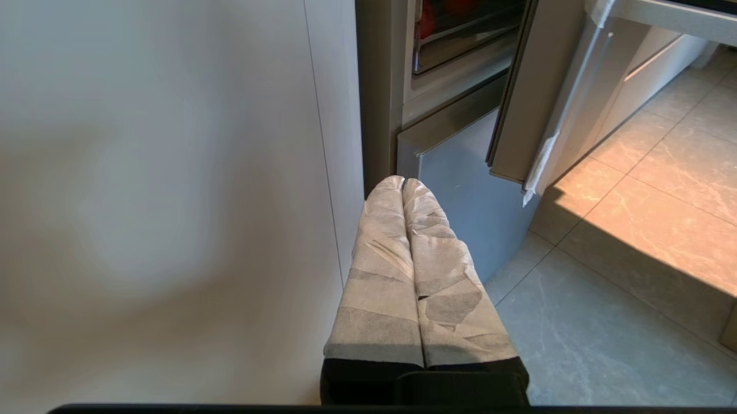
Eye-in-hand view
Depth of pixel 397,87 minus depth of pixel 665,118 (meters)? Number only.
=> -1.324
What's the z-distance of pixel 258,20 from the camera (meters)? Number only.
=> 0.330
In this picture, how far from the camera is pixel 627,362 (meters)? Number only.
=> 1.071
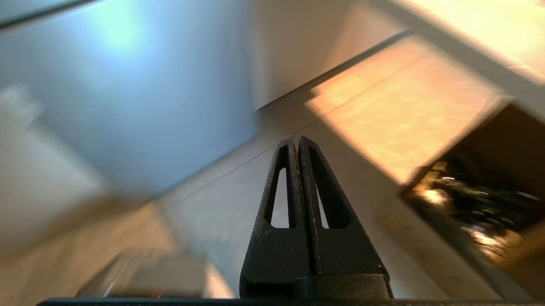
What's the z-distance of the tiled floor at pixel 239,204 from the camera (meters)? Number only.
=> 1.134
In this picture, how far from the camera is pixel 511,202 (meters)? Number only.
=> 1.081
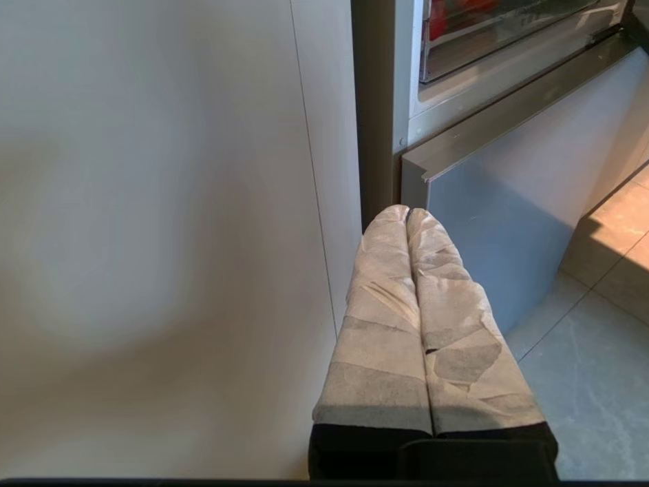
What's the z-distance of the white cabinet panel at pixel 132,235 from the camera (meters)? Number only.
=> 0.380
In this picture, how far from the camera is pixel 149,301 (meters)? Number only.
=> 0.427
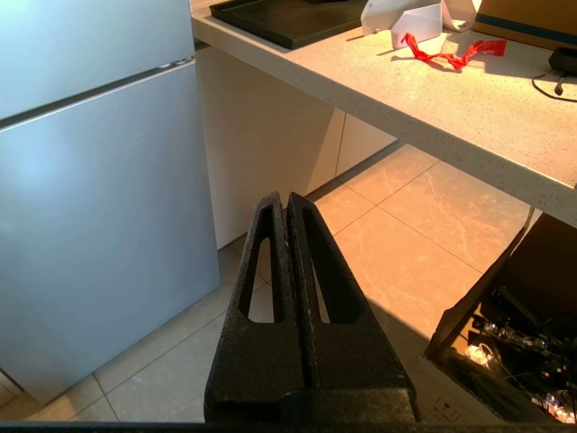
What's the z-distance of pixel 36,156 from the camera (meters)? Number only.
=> 0.626
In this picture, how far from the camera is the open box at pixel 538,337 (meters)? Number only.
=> 1.125
